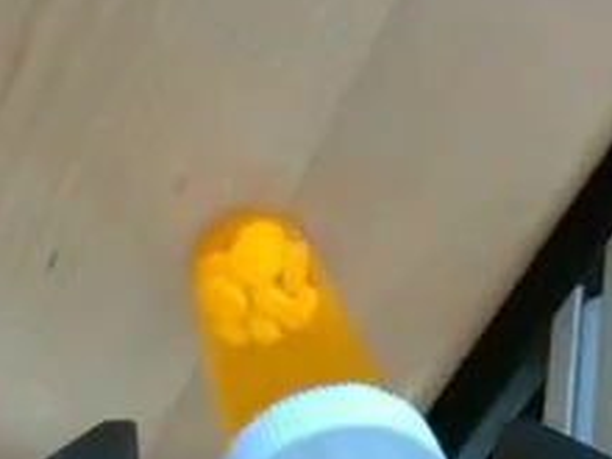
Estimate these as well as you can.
what depth is the spot at x=546, y=84 at
Tell me briefly.
Seen from the camera, the spot at x=546, y=84 lies at a depth of 156 mm.

How far does the spot at x=332, y=126 lie from the point of view of this shot? Tell me briefly.
The spot at x=332, y=126 appears at a camera distance of 150 mm.

I need the actual distance from the spot at x=260, y=68 to the spot at x=577, y=335, not the on-screen one. Tell me briefly.
Measured in 3D, the distance from the spot at x=260, y=68 to the spot at x=577, y=335 is 76 mm.

